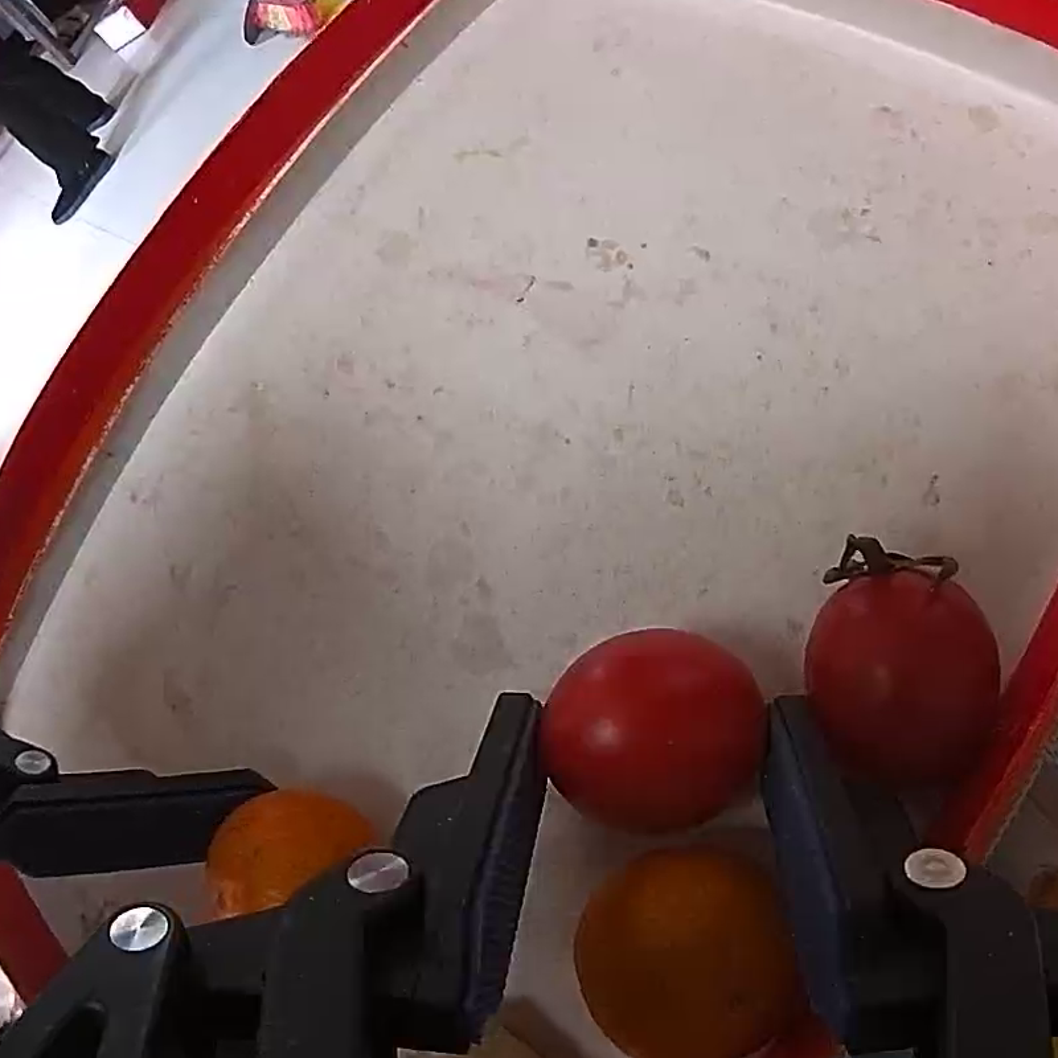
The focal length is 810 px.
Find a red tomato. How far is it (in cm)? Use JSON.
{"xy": [653, 728], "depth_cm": 10.4}
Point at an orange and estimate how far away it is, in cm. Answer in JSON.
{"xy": [282, 849], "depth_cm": 11.3}
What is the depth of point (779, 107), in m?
0.167
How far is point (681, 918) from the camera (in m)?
0.100
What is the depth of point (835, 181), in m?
0.159
